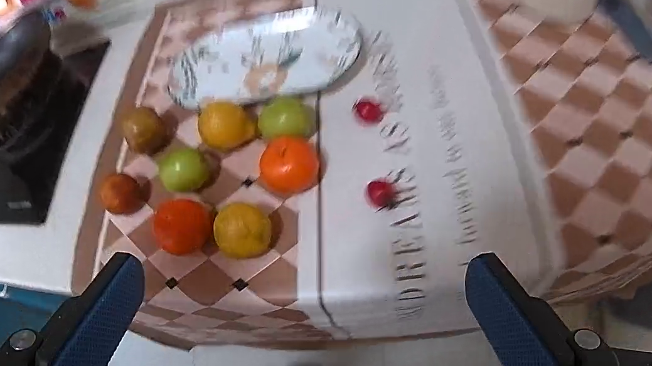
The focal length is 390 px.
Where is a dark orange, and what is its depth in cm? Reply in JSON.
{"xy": [291, 164], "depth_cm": 40.5}
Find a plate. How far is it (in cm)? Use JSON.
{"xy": [298, 51], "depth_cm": 53.8}
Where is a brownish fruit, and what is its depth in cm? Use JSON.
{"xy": [120, 190], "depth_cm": 43.9}
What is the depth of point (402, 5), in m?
0.555
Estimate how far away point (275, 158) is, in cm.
40.9
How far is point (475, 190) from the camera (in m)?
0.379
